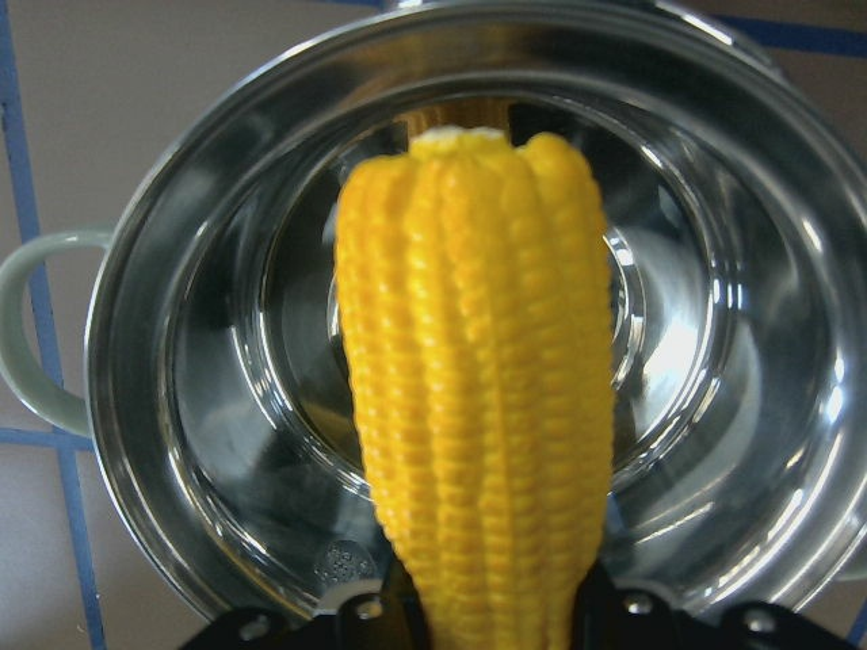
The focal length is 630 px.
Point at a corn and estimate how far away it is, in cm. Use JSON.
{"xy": [470, 256], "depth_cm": 11.0}
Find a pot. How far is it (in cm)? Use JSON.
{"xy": [203, 500], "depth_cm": 21.2}
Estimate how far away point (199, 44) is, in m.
0.27
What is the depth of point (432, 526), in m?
0.13
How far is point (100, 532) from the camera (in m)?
0.38
